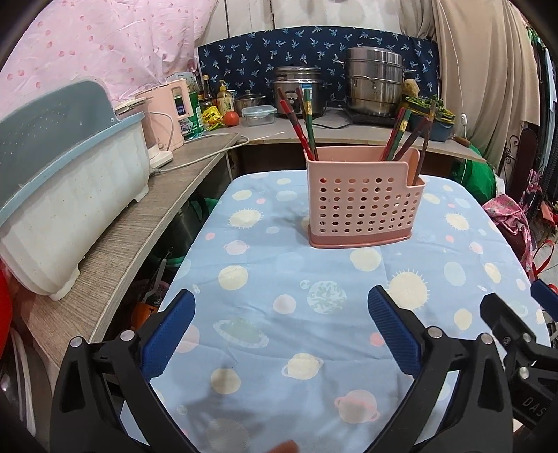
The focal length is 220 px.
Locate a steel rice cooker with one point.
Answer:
[300,87]

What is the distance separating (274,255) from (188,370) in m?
0.215

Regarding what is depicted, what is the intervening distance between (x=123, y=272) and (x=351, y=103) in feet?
3.365

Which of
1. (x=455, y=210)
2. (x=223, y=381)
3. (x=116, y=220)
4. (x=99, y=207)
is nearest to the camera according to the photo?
(x=223, y=381)

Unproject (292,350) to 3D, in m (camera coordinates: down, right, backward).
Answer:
(0.144, 0.015, -0.218)

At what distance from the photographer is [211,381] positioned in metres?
0.190

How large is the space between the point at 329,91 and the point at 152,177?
1.089m

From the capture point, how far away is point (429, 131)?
25.8 centimetres

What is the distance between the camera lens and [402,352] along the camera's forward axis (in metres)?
0.066

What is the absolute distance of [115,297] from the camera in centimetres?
21.2

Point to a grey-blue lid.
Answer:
(58, 125)

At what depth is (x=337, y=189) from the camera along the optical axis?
0.280 meters

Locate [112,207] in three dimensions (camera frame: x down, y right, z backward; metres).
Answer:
(-0.033, -0.301, -0.299)

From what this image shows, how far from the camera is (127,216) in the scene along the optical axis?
352 mm

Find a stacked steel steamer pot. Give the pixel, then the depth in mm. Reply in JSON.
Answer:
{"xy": [377, 84], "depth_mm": 680}

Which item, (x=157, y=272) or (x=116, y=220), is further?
(x=157, y=272)

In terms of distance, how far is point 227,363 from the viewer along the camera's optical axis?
20.8 centimetres

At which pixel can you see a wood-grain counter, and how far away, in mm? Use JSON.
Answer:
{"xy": [140, 227], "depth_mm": 321}

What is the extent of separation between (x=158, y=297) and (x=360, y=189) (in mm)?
582

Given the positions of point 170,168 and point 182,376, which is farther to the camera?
point 170,168

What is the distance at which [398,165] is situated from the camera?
24.2 cm
